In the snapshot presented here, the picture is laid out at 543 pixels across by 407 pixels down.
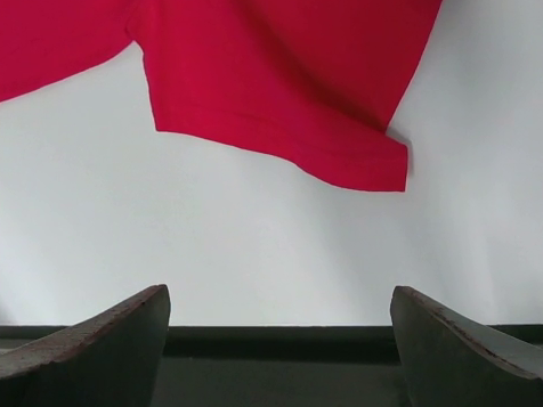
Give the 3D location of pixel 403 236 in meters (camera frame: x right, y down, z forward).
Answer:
(0.085, 0.021, 0.278)

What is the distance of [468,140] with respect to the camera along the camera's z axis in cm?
23.6

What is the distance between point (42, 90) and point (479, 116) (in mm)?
326

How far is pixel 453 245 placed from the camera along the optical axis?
0.266 metres

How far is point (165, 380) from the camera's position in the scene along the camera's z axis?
436 millimetres

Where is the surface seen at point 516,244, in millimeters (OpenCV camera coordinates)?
(144, 24, 248)

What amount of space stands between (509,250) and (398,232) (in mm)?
66

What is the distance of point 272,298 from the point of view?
1.152 ft

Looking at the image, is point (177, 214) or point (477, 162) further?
point (177, 214)

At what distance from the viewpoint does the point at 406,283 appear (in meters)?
0.290

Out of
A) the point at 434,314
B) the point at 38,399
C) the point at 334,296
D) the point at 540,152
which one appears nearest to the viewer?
the point at 38,399

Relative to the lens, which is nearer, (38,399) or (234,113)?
(38,399)

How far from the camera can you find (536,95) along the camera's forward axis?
0.212 m

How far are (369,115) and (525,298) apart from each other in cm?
14.8

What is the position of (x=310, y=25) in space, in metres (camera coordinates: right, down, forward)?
(0.021, -0.099, 0.241)

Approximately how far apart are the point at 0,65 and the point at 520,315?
0.435m

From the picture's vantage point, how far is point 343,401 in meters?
0.337

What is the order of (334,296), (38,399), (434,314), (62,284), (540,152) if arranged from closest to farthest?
(38,399) → (434,314) → (540,152) → (334,296) → (62,284)

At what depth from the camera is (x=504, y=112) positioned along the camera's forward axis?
22.2 centimetres

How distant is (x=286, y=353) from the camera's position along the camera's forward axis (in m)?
0.351

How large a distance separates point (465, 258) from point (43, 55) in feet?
1.114

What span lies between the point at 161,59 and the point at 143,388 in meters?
0.227

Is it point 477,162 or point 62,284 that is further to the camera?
point 62,284
